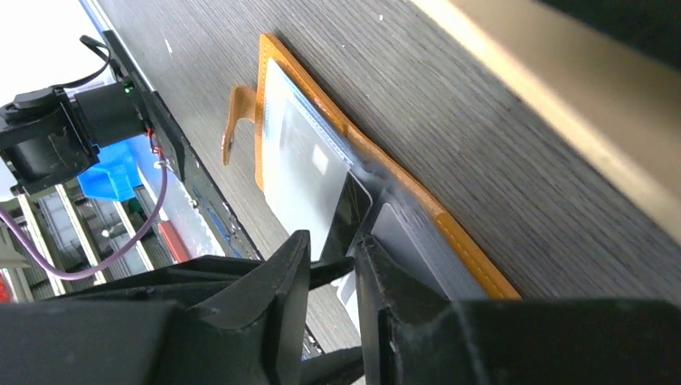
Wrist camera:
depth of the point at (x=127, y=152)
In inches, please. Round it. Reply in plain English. The point at (x=127, y=152) sits about 30 inches away.
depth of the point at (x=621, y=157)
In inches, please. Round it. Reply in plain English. The point at (x=621, y=157) sits about 3 inches away.
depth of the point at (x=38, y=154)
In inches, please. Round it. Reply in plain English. The point at (x=38, y=154) sits about 14 inches away.
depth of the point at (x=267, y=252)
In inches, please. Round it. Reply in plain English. The point at (x=267, y=252) sits about 12 inches away.
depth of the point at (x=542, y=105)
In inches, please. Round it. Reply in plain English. The point at (x=542, y=105) sits about 3 inches away.
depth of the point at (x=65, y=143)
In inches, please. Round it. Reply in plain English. The point at (x=65, y=143) sits about 15 inches away.
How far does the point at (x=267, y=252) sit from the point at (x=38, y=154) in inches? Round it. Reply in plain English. The distance is about 10 inches.
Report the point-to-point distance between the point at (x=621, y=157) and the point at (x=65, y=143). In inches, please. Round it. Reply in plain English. ~18 inches
